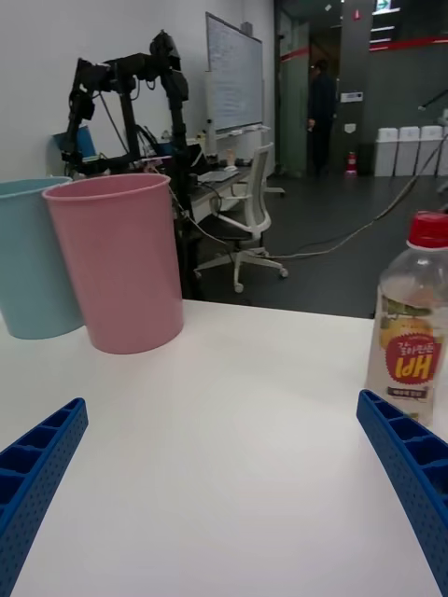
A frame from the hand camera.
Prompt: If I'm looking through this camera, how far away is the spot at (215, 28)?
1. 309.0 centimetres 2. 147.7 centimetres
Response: 1

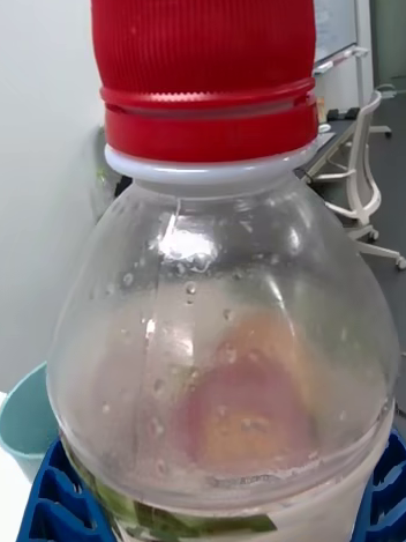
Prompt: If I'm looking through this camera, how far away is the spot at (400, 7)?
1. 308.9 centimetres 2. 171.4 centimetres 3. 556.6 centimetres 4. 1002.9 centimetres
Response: 3

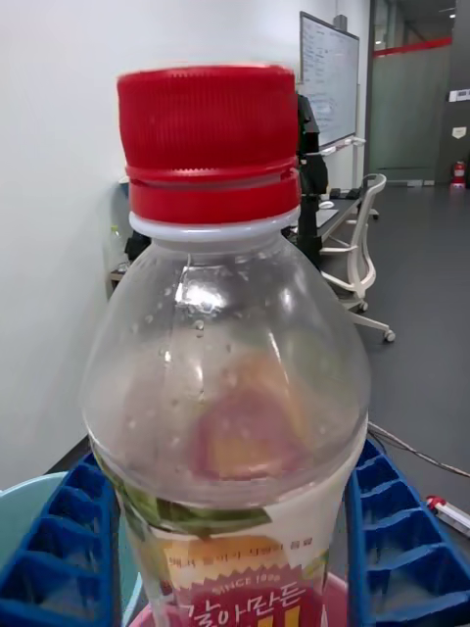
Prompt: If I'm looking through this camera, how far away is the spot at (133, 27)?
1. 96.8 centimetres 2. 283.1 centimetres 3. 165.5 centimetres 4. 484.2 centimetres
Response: 3

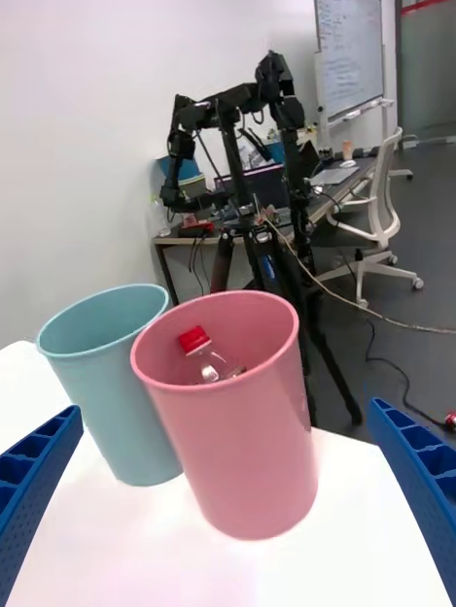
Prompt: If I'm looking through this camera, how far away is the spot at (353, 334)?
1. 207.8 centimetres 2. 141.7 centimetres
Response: 1

